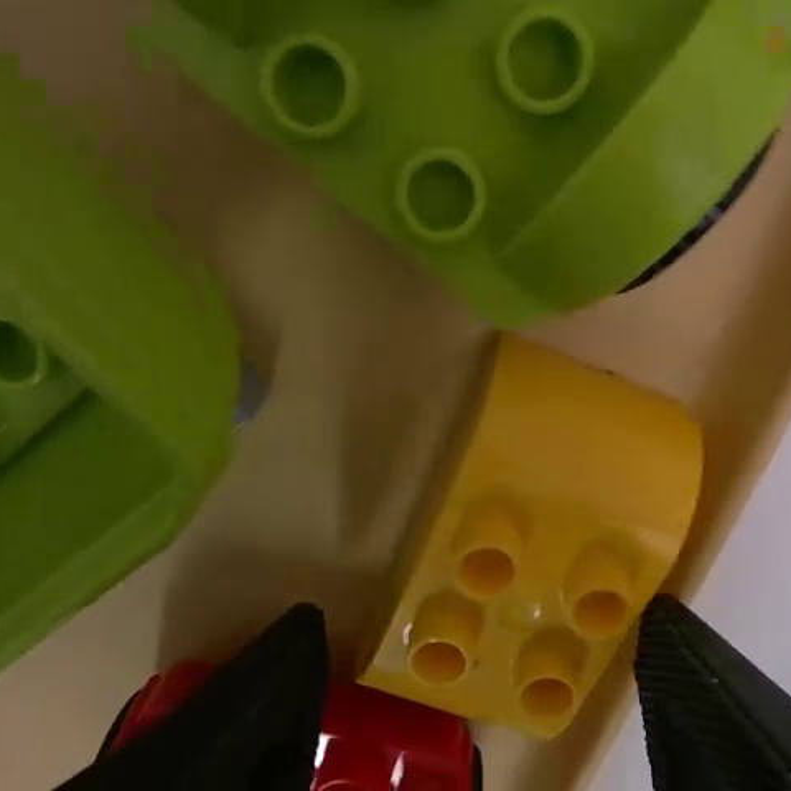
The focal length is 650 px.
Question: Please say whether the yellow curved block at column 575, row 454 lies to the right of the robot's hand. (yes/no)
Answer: Yes

